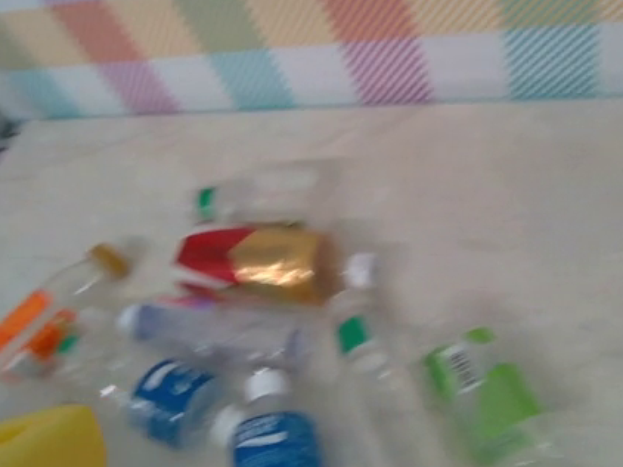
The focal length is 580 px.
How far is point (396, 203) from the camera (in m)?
0.574
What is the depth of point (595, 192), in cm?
51.9
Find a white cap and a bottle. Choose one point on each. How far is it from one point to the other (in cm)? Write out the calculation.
White cap: at (270, 382), depth ≈ 44.9 cm
Bottle: at (276, 451), depth ≈ 39.4 cm
Difference across the image ≈ 3.5 cm
Depth difference = 44.9 - 39.4 = 5.5 cm
Total distance = √(difference across the image² + depth difference²) = √(3.5² + 5.5²) = 6.5 cm
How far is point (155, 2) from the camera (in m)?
0.637
